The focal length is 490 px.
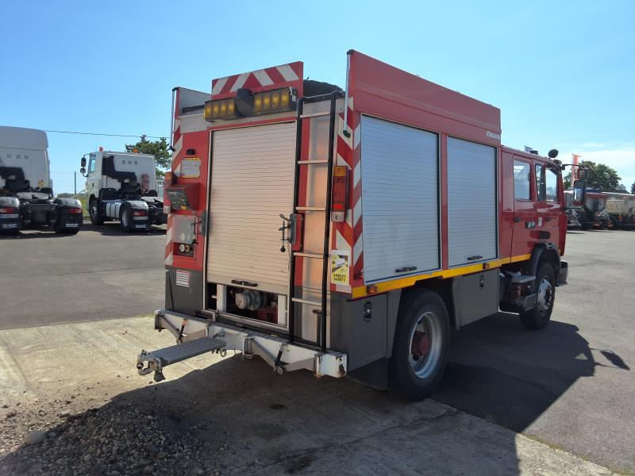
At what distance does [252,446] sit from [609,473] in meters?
2.52

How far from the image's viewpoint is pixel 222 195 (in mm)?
4727

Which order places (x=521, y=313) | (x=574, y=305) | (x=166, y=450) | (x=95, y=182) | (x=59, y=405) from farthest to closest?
(x=95, y=182), (x=574, y=305), (x=521, y=313), (x=59, y=405), (x=166, y=450)

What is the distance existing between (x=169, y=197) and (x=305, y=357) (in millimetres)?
2213

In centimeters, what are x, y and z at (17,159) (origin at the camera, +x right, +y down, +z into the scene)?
(-1168, -308, 1920)

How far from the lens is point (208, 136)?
482cm

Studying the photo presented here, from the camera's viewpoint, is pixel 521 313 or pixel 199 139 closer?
pixel 199 139

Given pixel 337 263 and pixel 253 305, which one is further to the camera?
pixel 253 305

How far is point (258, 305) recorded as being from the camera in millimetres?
4547

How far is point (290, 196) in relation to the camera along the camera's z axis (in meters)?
4.21

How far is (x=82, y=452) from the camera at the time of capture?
3395 millimetres

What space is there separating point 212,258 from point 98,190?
19.3 metres

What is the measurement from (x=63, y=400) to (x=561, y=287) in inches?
406

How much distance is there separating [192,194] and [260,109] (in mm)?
1166

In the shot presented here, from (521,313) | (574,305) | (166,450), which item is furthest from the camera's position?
(574,305)

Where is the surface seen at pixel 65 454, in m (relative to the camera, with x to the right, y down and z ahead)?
(-1.72, 1.49, 3.37)

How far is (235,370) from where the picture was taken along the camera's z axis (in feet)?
17.3

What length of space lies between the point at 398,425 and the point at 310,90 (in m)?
3.00

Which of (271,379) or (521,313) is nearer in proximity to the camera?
(271,379)

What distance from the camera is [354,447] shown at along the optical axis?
368cm

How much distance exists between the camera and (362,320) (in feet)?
12.8

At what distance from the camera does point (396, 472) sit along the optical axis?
334cm

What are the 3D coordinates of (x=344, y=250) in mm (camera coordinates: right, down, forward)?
(205, 95, 3795)
